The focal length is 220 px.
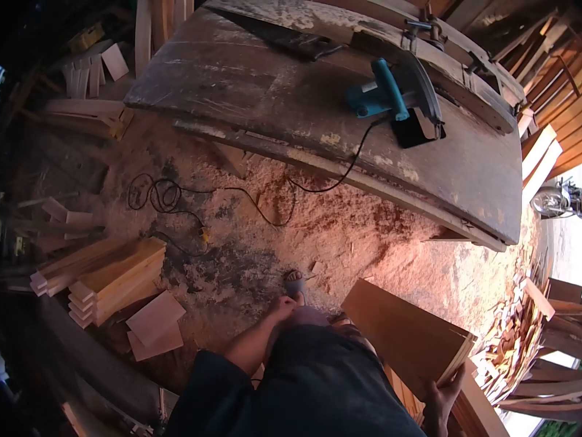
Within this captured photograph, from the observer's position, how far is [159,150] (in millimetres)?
1398

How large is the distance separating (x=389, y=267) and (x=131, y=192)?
192.4 centimetres

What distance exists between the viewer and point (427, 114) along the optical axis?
1.251 feet

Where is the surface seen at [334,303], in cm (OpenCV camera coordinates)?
(27.2, 53.6, 131.9)

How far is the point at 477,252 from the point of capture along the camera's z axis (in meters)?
1.37

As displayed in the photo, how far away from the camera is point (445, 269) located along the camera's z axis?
1.34m

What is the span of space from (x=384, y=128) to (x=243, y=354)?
2.112ft

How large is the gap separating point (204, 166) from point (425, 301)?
1.81m

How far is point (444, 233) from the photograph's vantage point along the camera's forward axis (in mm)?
932

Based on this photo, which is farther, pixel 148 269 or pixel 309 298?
pixel 309 298

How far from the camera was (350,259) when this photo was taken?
1306 mm

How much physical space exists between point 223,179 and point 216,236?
36.3cm

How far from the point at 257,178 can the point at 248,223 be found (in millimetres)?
274

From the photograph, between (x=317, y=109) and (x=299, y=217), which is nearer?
(x=317, y=109)

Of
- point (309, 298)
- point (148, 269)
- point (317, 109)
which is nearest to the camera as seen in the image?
point (317, 109)

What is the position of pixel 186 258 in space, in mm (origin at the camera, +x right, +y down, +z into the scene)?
(-682, 255, 1329)

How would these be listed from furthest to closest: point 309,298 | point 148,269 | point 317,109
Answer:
point 309,298 > point 148,269 > point 317,109

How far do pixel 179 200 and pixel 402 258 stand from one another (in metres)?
1.50

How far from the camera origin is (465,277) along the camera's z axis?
133.6cm

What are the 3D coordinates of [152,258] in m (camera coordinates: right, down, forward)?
(-0.782, 0.221, 1.070)

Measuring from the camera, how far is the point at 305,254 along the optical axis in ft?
4.33

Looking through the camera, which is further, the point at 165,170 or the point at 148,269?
the point at 165,170

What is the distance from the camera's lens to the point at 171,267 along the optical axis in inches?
51.70
